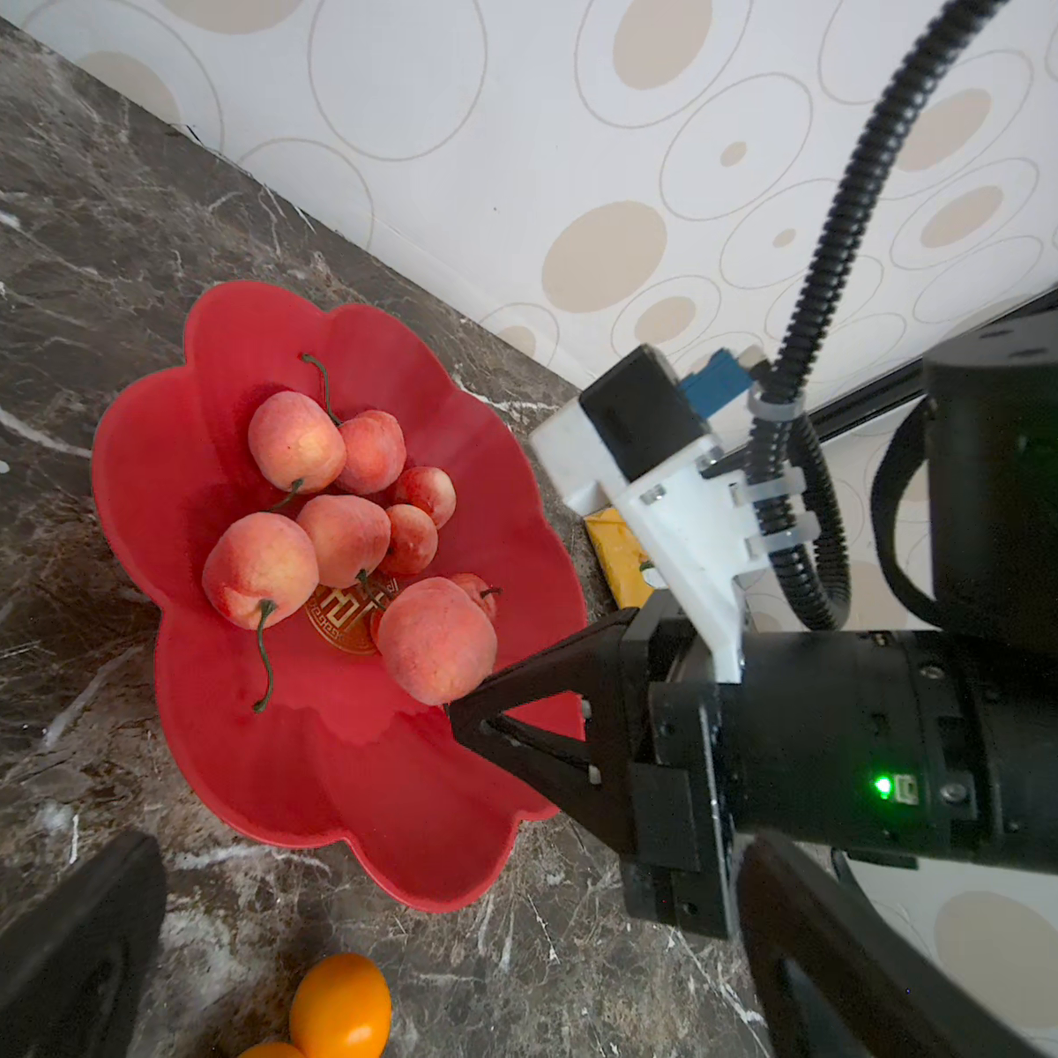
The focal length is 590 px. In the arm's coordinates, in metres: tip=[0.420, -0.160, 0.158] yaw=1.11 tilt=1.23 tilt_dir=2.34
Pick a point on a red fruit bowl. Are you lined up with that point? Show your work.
Red fruit bowl: pixel (347, 765)
Where the gripper would land if lowered straight down: (120, 923)
Offset right in the image ~ 0.067 m
Offset up in the image ~ 0.053 m
Image right, in the arm's axes = (cos(yaw), sin(yaw)) = (cos(1.11), sin(1.11)) = (0.445, 0.896)
Image up, in the arm's axes = (-sin(yaw), cos(yaw)) = (-0.896, 0.445)
Move = offset right * image right + offset up * image up = 0.067 * (0.445, 0.896) + 0.053 * (-0.896, 0.445) = (-0.018, 0.084) m
Goal = tip + move = (0.420, -0.160) + (-0.018, 0.084) = (0.402, -0.076) m
Distance to move = sqrt((-0.018)**2 + 0.084**2) = 0.086 m
Lined up (within 0.02 m)? 0.086 >= 0.02, so no
